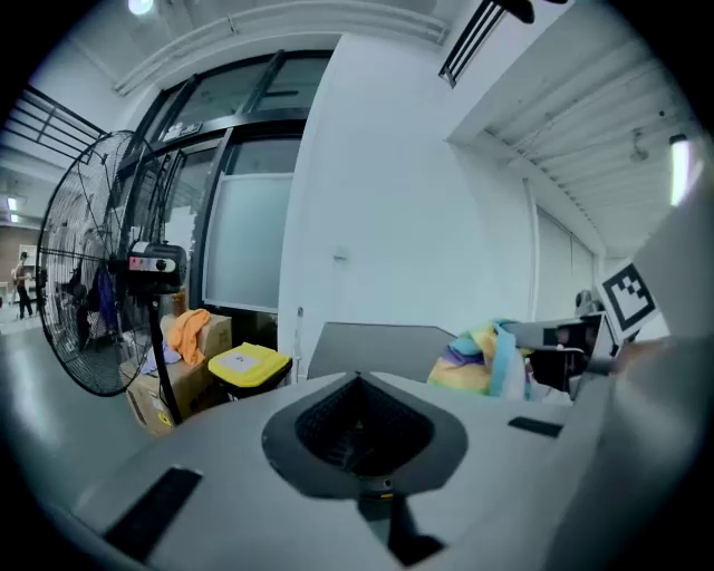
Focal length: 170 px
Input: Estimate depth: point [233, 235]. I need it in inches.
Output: About 52 inches
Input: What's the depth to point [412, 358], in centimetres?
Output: About 46 centimetres
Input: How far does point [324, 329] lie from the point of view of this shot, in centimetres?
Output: About 70 centimetres
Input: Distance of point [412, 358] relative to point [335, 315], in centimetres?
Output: About 70 centimetres
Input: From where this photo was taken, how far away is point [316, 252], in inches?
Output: About 42 inches
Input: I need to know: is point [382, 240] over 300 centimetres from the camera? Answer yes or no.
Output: No
